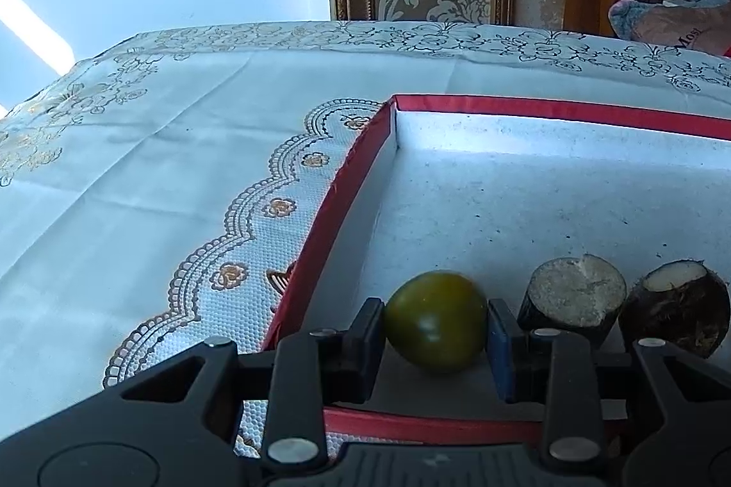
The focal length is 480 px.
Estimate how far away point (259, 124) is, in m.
0.323
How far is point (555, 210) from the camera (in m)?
0.241
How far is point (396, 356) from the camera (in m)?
0.167
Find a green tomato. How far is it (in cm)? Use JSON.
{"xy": [436, 330], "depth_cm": 13.6}
